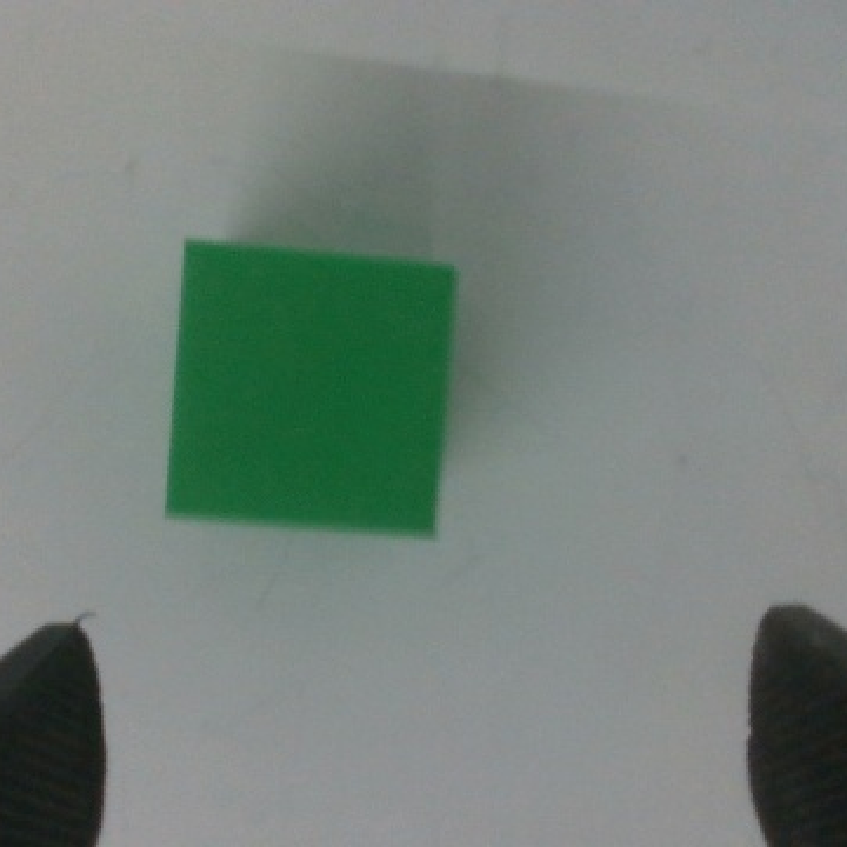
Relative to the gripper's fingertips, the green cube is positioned 2 centimeters left, 1 centimeter up and 8 centimeters forward.
